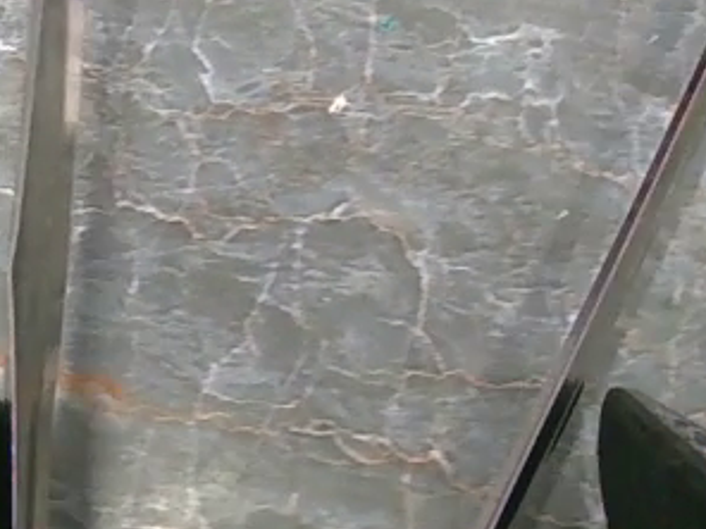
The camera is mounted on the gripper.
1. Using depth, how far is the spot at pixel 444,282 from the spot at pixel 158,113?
The spot at pixel 158,113 lies at a distance from the spot at pixel 444,282 of about 2.3 inches.
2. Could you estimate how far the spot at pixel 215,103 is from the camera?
From the viewpoint of this photo, the spot at pixel 215,103 is 7.1 inches away.
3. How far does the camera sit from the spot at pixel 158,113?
The camera's distance to the spot at pixel 158,113 comes out to 7.1 inches.
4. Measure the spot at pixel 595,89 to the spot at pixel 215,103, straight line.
The spot at pixel 595,89 and the spot at pixel 215,103 sit about 2.6 inches from each other.
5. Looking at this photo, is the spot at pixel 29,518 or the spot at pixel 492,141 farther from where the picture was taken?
From the camera's viewpoint, the farther of the spot at pixel 29,518 and the spot at pixel 492,141 is the spot at pixel 492,141.
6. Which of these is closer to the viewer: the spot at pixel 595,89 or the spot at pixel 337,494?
For the spot at pixel 595,89 versus the spot at pixel 337,494, closer to the camera is the spot at pixel 337,494.
